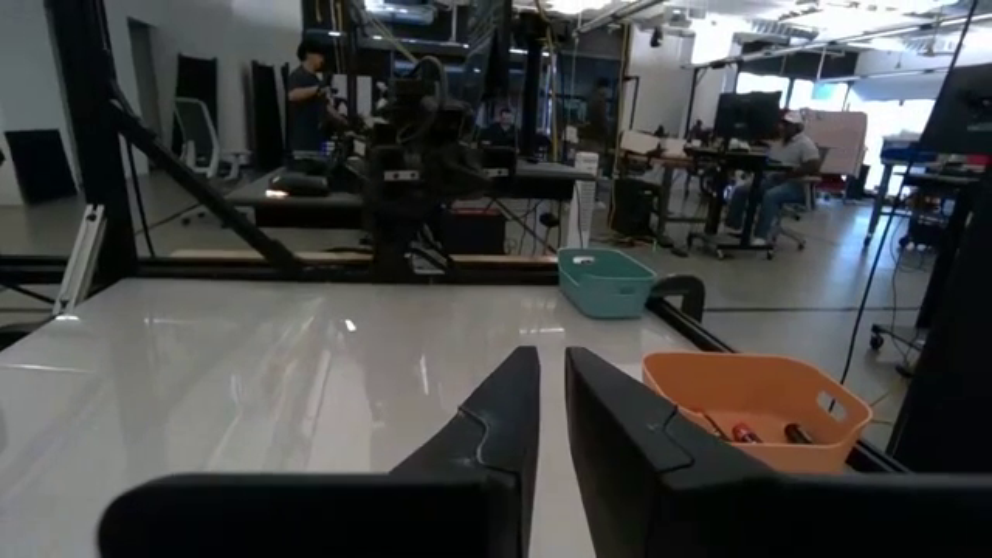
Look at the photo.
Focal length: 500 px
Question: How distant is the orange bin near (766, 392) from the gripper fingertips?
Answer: 16.1 inches.

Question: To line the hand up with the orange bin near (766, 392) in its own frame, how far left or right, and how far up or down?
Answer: Right: 8.8 inches; down: 7.6 inches.

